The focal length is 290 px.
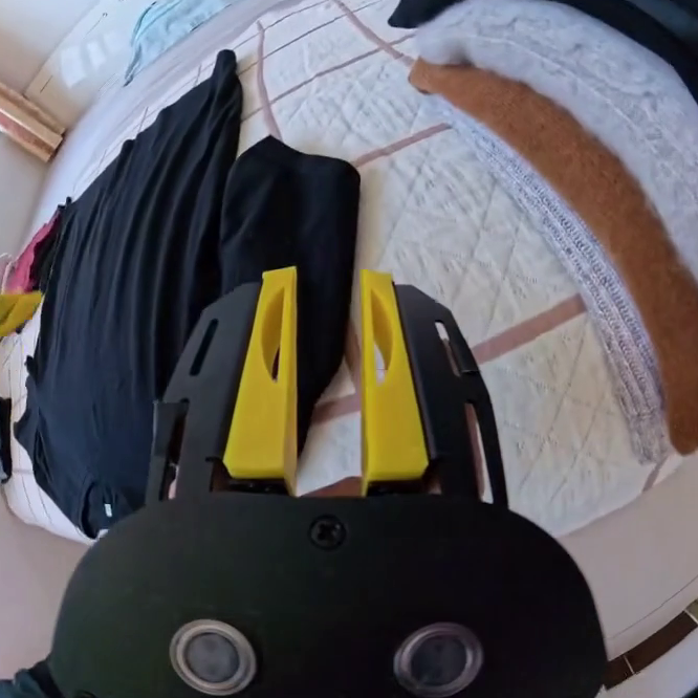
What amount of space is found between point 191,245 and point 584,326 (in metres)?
0.349

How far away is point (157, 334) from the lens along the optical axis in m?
0.262

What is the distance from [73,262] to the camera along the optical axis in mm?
400

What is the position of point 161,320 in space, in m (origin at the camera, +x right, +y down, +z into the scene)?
(-0.192, -0.025, 0.265)

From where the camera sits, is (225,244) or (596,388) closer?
(596,388)

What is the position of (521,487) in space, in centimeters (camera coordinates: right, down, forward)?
(11.1, 9.2, 16.3)

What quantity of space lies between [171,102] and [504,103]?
659 millimetres

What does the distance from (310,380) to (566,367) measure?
171 mm

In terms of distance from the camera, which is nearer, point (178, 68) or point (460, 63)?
point (460, 63)

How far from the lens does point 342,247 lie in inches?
8.38

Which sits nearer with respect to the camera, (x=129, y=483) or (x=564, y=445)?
(x=564, y=445)

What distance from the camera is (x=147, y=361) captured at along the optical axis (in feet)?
0.886

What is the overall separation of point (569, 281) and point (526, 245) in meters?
0.038

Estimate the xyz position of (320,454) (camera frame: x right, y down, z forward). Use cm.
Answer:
(-2.2, 8.2, 22.2)

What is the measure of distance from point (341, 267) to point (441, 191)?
98 mm

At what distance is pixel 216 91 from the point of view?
311 mm

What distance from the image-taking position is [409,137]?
210 mm

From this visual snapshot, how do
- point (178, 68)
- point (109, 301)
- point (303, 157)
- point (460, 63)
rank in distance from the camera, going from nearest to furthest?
1. point (460, 63)
2. point (303, 157)
3. point (109, 301)
4. point (178, 68)

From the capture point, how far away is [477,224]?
0.186 metres

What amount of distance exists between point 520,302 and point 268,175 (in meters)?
0.239

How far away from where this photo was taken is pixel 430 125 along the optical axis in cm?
20.4

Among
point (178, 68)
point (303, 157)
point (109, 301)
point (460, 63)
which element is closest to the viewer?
point (460, 63)

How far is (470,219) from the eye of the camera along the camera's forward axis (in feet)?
0.617
